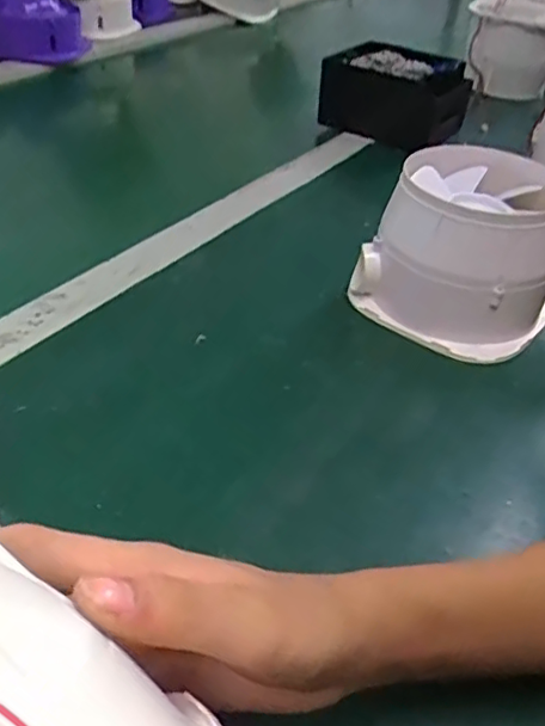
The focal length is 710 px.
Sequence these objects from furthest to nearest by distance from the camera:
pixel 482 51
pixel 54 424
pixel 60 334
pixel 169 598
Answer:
pixel 482 51 > pixel 60 334 > pixel 54 424 > pixel 169 598

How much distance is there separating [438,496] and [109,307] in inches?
10.16

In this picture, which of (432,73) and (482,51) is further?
(482,51)

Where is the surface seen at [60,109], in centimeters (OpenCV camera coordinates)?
(-32.4, -38.7, 109.5)

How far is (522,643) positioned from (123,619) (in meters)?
0.169

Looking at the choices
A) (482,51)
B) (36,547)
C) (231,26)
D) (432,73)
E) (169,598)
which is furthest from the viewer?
(231,26)

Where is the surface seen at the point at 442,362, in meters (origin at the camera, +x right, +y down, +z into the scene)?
(0.117, 0.000, 0.486)

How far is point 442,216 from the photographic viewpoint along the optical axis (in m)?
0.454

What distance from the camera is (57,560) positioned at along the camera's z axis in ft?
0.726

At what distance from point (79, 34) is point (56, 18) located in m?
0.046

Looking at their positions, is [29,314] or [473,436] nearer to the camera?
[473,436]

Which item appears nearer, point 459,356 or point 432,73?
point 459,356

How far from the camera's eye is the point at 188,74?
1.308 metres

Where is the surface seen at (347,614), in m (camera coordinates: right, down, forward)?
(0.026, 0.087, 0.239)

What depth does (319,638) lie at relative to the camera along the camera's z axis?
21.9 centimetres

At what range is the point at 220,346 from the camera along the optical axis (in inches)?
18.74

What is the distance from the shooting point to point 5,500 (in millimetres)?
351

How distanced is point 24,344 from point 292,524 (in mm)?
216

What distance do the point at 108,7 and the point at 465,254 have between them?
80.8 centimetres

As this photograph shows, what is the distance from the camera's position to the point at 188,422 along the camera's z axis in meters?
0.422

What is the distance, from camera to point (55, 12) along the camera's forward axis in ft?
2.953

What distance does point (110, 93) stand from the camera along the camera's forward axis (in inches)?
43.58

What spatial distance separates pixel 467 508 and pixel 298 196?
381mm
